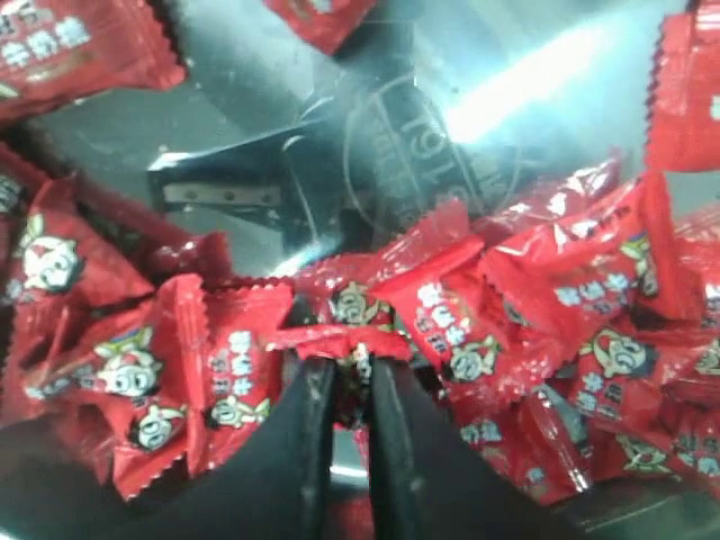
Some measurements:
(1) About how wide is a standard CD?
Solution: about 12 cm
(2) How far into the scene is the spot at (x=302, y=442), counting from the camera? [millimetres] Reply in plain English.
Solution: 81 millimetres.
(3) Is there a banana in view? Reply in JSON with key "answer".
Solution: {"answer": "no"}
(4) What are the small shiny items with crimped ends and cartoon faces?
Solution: wrapped candies
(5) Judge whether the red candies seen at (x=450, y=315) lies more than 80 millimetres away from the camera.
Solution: Yes
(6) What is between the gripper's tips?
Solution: a red wrapped candy
